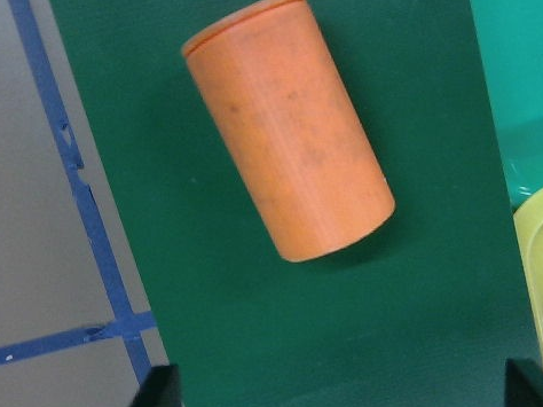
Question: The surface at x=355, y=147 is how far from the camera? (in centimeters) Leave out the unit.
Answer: 17.7

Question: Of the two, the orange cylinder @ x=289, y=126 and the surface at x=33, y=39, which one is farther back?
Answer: surface at x=33, y=39

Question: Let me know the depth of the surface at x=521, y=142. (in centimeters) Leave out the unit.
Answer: 26.7

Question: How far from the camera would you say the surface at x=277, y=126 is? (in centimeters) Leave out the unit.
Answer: 16.7

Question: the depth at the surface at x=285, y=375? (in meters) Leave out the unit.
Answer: 0.224

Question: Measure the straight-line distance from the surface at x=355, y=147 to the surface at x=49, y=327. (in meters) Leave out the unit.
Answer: 0.211

